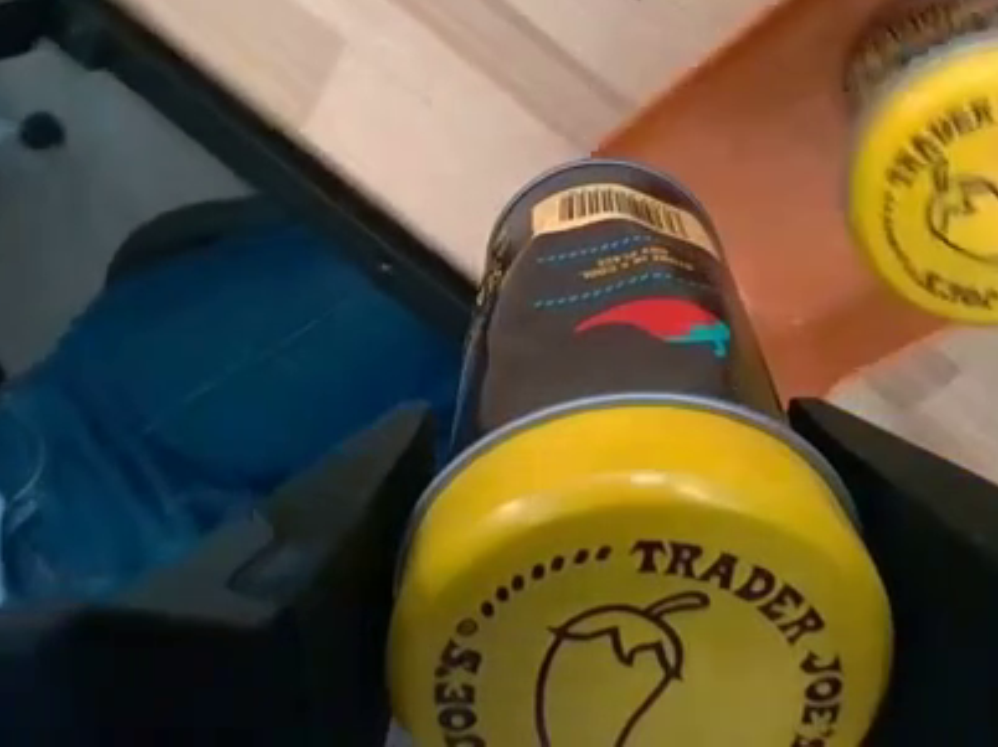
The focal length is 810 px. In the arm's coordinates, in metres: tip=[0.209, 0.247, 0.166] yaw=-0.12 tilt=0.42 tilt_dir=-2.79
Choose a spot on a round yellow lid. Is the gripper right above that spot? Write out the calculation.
Round yellow lid: pixel (641, 524)
Where the gripper would land: (621, 436)
Error right in the image ≈ 0.012 m
Error up in the image ≈ 0.022 m, after correcting for the viewing angle (in raw pixels, the point is below the landing spot)
Image right, in the arm's axes = (cos(yaw), sin(yaw)) = (cos(-0.12), sin(-0.12)) = (0.993, -0.120)
Image up, in the arm's axes = (-sin(yaw), cos(yaw)) = (0.120, 0.993)
Move = error right × image right + error up × image up = 0.012 × (0.993, -0.120) + 0.022 × (0.120, 0.993) = (0.015, 0.020) m
New position = tip + move = (0.209, 0.247) + (0.015, 0.020) = (0.224, 0.267) m
Length of the move = √(0.015² + 0.020²) = 0.025 m
Lined up (within 0.02 m)? 0.025 ≥ 0.02, so no
